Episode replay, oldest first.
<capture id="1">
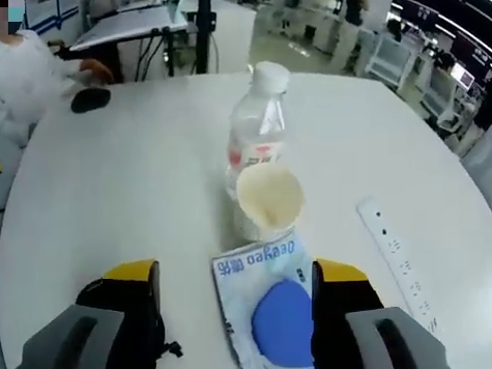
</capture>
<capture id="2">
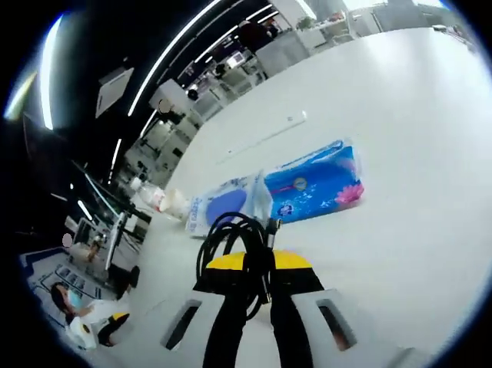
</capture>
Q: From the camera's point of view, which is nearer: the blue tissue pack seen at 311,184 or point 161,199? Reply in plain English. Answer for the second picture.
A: Looking at the blue tissue pack seen at 311,184 and point 161,199, what sits nearer the lens is the blue tissue pack seen at 311,184.
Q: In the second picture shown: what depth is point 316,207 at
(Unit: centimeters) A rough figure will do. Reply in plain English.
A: The picture puts point 316,207 at a depth of 19 cm.
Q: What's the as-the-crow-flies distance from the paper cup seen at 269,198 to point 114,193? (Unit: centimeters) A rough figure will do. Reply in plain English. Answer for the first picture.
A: Going straight from the paper cup seen at 269,198 to point 114,193 covers 21 cm.
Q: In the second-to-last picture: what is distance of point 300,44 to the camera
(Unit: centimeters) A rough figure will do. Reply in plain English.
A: From the lens, point 300,44 is about 348 cm away.
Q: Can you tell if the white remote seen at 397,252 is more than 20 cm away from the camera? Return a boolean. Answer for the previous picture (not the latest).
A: True
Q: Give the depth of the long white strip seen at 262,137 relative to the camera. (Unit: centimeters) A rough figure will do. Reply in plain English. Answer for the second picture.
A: The picture puts the long white strip seen at 262,137 at a depth of 40 cm.
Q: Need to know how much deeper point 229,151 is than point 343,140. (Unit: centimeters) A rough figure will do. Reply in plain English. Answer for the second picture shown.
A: The depth offset of point 229,151 relative to point 343,140 is 25 cm.
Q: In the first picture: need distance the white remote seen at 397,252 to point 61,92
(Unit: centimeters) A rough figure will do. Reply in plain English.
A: A straight line from the white remote seen at 397,252 to point 61,92 would be 103 cm long.
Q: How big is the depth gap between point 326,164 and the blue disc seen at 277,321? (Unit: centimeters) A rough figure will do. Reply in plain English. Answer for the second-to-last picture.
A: Depth-wise, point 326,164 exceeds the blue disc seen at 277,321 by 17 cm.
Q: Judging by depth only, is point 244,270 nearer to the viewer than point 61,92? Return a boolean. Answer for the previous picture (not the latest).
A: True
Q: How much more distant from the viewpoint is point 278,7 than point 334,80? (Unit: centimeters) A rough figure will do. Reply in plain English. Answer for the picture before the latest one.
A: With point 334,80 set to zero depth, point 278,7 sits at 279 cm.
